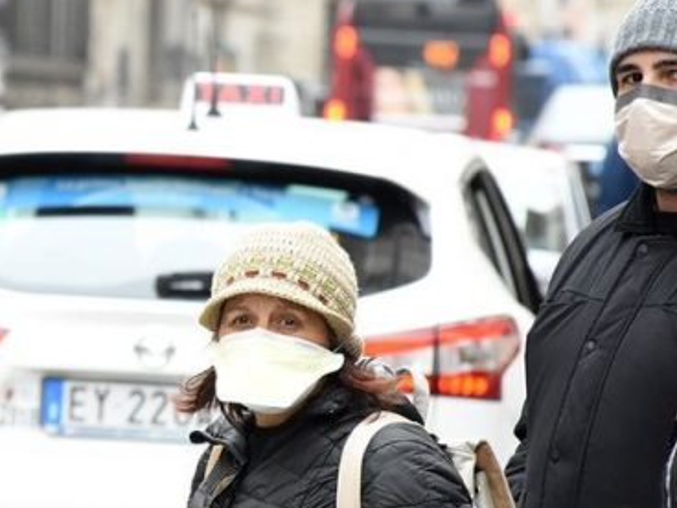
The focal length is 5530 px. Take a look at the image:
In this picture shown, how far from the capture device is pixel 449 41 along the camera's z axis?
75341 mm

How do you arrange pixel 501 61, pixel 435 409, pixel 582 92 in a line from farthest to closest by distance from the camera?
pixel 501 61, pixel 582 92, pixel 435 409

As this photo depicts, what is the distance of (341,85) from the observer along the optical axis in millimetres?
73491

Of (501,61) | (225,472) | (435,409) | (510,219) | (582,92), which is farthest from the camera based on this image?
(501,61)

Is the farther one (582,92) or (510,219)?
(582,92)

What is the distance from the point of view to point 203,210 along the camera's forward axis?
43.3ft

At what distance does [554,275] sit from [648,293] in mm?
433

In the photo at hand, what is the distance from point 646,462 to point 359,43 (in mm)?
66719

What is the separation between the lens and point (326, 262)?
26.1ft

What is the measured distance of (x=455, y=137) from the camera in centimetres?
1494

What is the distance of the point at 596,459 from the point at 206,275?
486 cm

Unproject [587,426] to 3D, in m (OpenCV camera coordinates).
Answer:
(0.37, 0.26, 8.26)

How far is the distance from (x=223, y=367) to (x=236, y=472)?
228 millimetres

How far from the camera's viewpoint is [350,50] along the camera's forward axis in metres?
74.4

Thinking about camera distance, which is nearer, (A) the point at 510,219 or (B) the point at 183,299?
(B) the point at 183,299

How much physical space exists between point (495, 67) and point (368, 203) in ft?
203

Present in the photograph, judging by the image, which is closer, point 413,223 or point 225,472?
point 225,472

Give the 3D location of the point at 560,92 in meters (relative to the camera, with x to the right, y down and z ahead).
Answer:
(2.02, -1.47, 50.45)

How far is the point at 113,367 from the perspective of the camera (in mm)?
12738

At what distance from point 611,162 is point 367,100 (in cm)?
5437

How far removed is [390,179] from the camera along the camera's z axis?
42.8ft

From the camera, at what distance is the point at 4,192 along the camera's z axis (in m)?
13.2

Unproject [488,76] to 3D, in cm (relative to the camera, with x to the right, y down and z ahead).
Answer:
(203, -240, 7487)
